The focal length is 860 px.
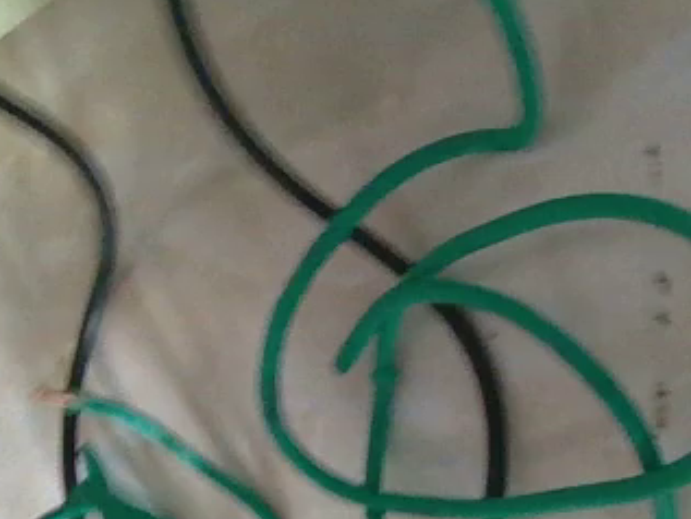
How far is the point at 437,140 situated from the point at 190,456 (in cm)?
7.6

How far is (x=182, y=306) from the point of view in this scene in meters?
0.15

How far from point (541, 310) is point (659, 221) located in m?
0.02

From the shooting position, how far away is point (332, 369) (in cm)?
13.8

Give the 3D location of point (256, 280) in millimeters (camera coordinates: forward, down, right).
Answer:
(145, 4, -15)

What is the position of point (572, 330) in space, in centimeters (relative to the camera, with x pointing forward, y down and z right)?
(11.5, 1.0, 3.1)

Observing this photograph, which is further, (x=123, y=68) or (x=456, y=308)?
(x=123, y=68)

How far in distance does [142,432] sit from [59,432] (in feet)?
0.08

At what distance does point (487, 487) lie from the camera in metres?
0.12

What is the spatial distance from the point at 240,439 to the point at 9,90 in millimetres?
82

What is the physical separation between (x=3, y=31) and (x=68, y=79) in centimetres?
1.4

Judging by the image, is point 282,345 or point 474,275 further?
point 282,345

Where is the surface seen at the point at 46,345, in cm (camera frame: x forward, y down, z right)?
(17.7, 1.8, -6.0)

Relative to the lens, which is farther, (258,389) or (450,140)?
(258,389)

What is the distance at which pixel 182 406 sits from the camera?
6.22 inches

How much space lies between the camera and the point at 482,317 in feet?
0.40

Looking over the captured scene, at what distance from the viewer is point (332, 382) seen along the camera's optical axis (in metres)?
0.14

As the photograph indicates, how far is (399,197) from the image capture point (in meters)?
0.13

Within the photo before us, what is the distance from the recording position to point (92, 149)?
0.531ft

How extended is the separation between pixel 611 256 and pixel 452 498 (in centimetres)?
4.4

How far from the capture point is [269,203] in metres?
0.14
